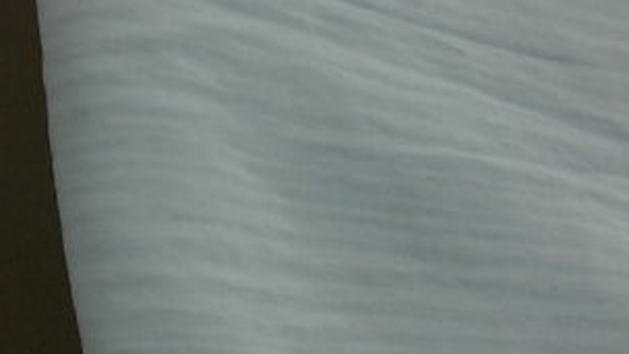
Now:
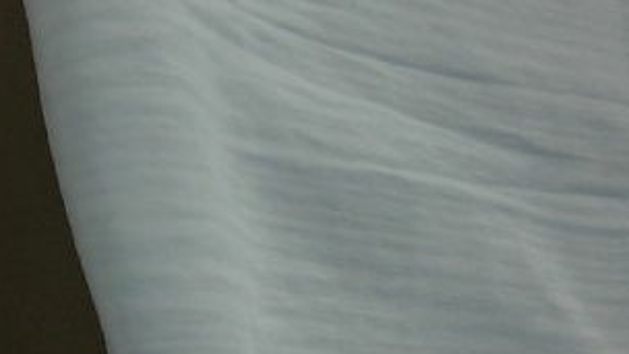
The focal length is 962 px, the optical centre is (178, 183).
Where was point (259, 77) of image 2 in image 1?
[337, 56]
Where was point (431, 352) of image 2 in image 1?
[520, 348]
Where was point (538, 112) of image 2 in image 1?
[627, 95]
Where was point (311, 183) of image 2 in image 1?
[392, 168]
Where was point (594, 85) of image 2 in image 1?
out of view
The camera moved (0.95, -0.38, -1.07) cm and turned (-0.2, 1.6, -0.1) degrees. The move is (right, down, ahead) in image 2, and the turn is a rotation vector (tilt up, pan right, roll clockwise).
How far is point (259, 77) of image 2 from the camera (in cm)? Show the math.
In image 1: (337, 56)
Lens distortion: small
With the camera's turn undone = (337, 56) rotated by (0.2, -1.6, 0.1) degrees = (310, 53)
Parallax in x = 310 − 259 = 51 px
Pixels from centre = 310 − 178 = 132 px
Depth = (focal length × move right − pixels from centre × move ahead) ÷ parallax = (962 × 0.95 − 132 × (-1.07)) ÷ 51 = (913.9 − (-141.24)) ÷ 51 = 1055.14 ÷ 51 = 20.7 cm
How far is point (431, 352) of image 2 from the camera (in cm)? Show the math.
In image 1: (520, 348)
Lens distortion: small
With the camera's turn undone = (520, 348) rotated by (0.2, -1.6, 0.1) degrees = (490, 344)
Parallax in x = 490 − 431 = 59 px
Pixels from centre = 490 − 178 = 312 px
Depth = (focal length × move right − pixels from centre × move ahead) ÷ parallax = (962 × 0.95 − 312 × (-1.07)) ÷ 59 = (913.9 − (-333.84)) ÷ 59 = 1247.74 ÷ 59 = 21.1 cm
